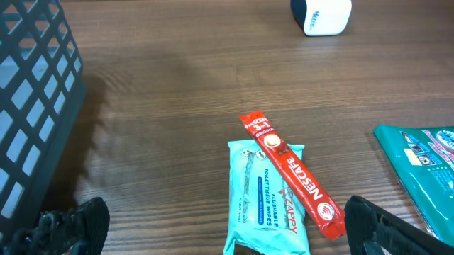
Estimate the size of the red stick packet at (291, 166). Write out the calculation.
True size: about 15.1 cm
Edges: (252, 113), (342, 234)
Size in pixels = sqrt((342 - 252)^2 + (234 - 113)^2) = 151 px
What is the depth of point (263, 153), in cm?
24.2
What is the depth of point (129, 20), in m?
0.47
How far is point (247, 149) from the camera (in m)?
0.25
